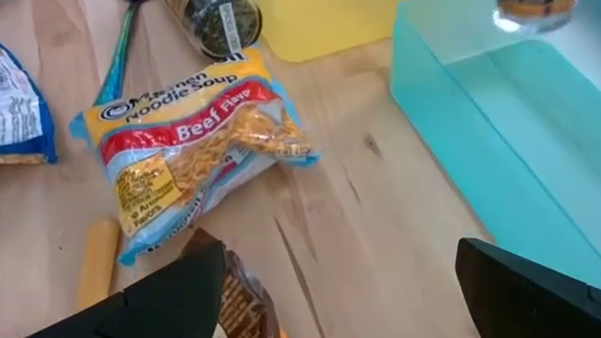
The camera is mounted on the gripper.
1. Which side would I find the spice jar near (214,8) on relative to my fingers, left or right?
left
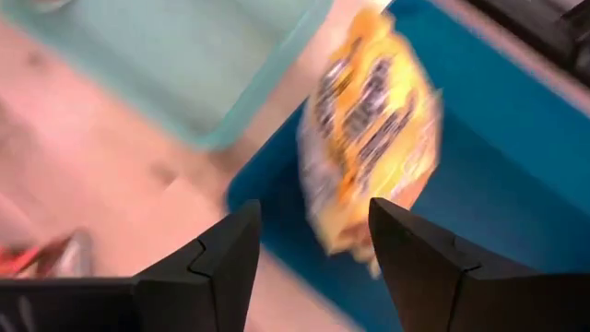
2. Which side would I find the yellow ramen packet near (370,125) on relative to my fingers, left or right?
right
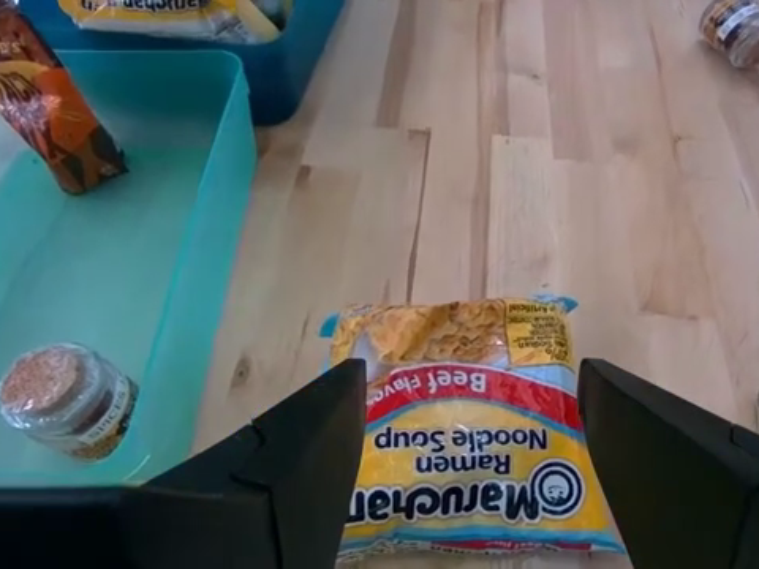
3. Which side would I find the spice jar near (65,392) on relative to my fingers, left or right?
left
